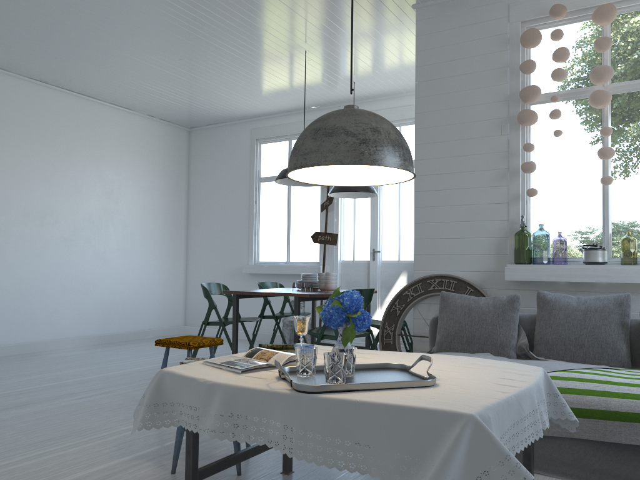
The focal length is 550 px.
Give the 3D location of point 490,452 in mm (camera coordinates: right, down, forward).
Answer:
(534, 636, 1738)

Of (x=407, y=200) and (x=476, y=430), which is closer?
(x=476, y=430)

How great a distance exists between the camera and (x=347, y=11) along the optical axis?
17.7 ft

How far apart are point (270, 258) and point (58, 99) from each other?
152 inches

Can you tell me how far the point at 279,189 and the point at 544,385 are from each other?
6.78m

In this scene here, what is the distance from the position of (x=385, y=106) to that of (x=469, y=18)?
9.93 ft

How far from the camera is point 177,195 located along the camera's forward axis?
31.9 feet

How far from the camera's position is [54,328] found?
773 cm

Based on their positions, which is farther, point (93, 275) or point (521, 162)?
point (93, 275)

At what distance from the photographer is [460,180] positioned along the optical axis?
4976 mm

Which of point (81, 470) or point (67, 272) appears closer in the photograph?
point (81, 470)

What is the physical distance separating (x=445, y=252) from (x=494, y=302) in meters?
0.89

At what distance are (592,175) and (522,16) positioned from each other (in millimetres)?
1494

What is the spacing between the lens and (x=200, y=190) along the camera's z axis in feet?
32.1

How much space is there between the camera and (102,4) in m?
5.31

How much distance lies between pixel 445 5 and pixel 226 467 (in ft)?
14.5

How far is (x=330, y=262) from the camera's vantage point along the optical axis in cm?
834

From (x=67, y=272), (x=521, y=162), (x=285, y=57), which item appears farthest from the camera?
(x=67, y=272)

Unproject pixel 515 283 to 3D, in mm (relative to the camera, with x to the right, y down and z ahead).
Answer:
(1660, 283, 4695)

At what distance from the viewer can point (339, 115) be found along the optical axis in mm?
2398

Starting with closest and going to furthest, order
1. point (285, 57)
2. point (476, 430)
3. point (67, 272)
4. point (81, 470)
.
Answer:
point (476, 430) < point (81, 470) < point (285, 57) < point (67, 272)

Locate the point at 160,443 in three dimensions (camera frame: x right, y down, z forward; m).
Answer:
(-1.05, 1.27, 3.65)

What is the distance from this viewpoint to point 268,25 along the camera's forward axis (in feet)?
18.8
